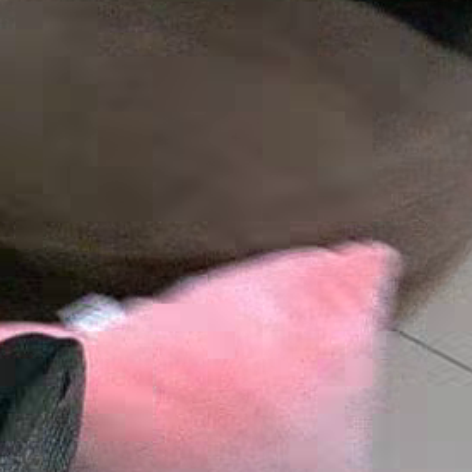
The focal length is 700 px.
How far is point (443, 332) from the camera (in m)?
0.857
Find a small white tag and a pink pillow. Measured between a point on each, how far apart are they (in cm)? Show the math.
Small white tag: at (93, 313), depth ≈ 45.6 cm
Pink pillow: at (222, 465), depth ≈ 46.3 cm
Offset in the image plane ≈ 13.2 cm
Depth offset = 46.3 - 45.6 = 0.7 cm
Distance = √(offset in the image plane² + depth offset²) = √(13.2² + 0.7²) = 13.2 cm
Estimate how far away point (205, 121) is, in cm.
47.8
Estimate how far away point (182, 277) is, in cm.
48.3
